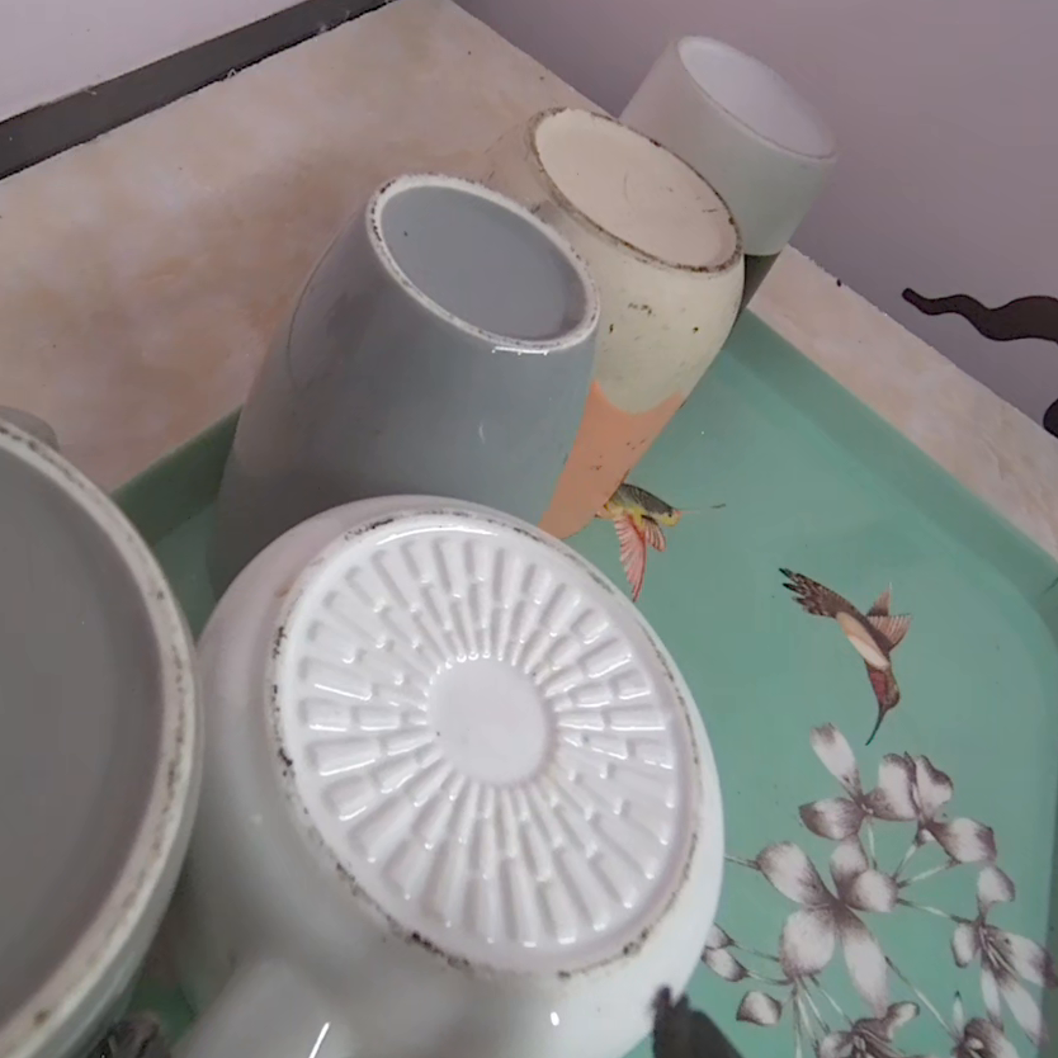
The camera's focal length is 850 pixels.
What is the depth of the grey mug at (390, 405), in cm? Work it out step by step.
Actual span ~ 6.9 cm
Opposite edges: (268, 357), (560, 472)
Span in the image = sqrt((560 - 268)**2 + (472 - 357)**2) = 314 px
Depth = focal length * actual span / span in the image = 850 * 6.9 / 314 = 18.7 cm
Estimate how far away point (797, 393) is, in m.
0.40
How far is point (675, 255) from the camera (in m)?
0.23
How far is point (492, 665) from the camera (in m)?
0.14
